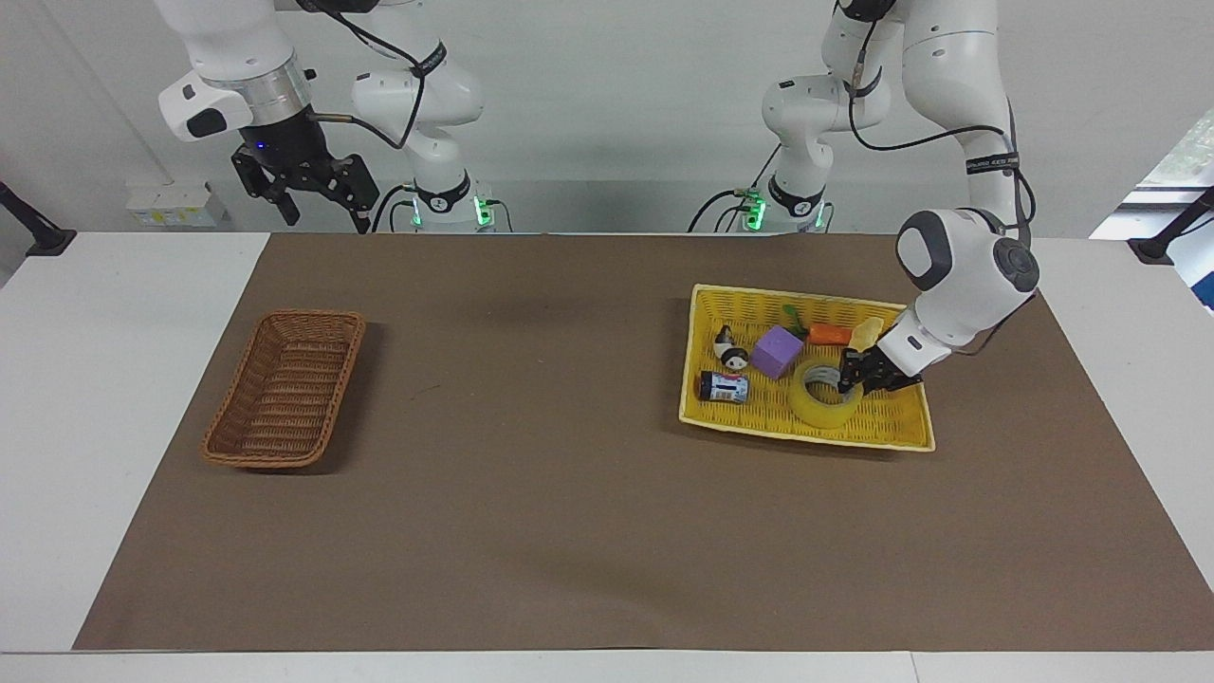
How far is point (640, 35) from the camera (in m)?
1.536
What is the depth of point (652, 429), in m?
0.975
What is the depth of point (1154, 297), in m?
1.176
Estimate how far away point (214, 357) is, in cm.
104.6
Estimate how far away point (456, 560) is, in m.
0.844
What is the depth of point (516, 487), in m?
0.913
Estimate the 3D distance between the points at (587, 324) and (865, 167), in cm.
129.0
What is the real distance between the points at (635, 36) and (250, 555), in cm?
144.3
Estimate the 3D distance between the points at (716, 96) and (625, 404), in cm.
109.3
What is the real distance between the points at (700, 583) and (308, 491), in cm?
61.1
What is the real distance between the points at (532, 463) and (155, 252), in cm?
93.1
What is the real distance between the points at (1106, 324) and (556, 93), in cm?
141.0
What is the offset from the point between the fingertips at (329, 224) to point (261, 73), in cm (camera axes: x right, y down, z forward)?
3.1, -9.6, -19.3
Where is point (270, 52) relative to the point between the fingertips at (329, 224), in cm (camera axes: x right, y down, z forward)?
4.1, -11.4, -19.5
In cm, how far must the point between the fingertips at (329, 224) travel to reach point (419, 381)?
37.6
